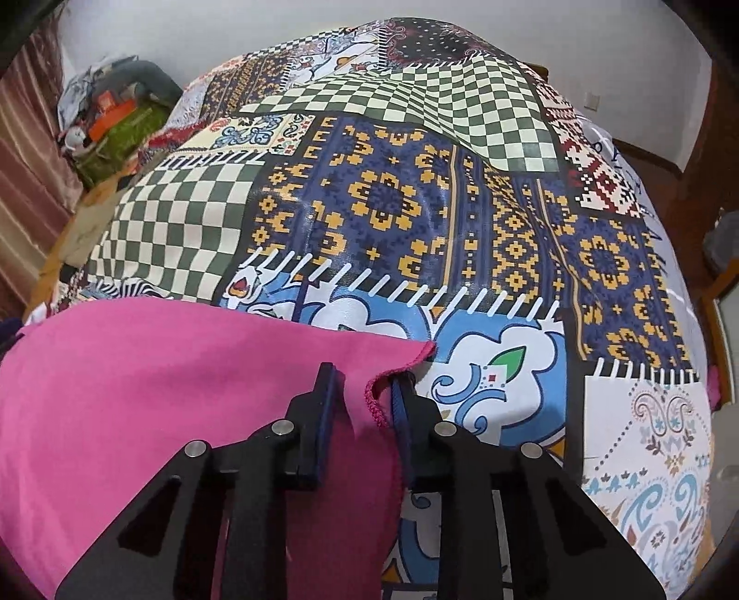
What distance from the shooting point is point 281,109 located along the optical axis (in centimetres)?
17.6

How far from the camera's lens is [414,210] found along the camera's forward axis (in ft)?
0.494

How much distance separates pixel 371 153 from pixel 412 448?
0.530ft

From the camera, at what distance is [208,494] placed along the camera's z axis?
0.054 metres

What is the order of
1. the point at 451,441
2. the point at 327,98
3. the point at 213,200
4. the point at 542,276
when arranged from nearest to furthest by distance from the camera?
the point at 451,441 < the point at 542,276 < the point at 213,200 < the point at 327,98

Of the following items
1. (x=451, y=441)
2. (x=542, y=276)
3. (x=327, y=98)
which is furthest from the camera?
(x=327, y=98)

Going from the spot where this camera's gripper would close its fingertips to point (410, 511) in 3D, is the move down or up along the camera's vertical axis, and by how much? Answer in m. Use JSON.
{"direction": "down", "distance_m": 0.045}

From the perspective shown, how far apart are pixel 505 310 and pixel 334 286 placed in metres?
0.084

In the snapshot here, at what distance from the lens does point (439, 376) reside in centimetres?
12.2

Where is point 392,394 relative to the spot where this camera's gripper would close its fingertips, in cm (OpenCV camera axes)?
(0.9, -0.8, -3.9)

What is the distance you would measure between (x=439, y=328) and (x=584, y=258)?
0.111 metres

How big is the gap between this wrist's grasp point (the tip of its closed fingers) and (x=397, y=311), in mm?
39

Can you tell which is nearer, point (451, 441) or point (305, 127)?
point (451, 441)

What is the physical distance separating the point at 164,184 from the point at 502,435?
0.247 metres

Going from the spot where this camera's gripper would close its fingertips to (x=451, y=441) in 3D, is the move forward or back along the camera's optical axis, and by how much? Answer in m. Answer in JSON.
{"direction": "back", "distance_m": 0.061}

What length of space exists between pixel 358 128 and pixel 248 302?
0.134m

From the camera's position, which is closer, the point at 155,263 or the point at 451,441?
the point at 451,441

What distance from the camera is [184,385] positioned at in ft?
0.261

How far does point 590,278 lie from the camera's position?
12.8 centimetres

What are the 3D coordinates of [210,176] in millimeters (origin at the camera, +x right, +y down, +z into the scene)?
(-96, -83, 150)

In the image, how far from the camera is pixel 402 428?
0.265 ft

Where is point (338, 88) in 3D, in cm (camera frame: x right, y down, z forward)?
(-1.9, -18.5, 19.0)

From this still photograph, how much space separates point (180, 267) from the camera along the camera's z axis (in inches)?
5.90

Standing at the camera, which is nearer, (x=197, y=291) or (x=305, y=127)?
(x=197, y=291)

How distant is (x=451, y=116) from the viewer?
0.213 meters

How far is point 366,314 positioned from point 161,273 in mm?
137

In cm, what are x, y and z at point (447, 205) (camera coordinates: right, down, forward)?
(4.9, -5.7, 14.9)
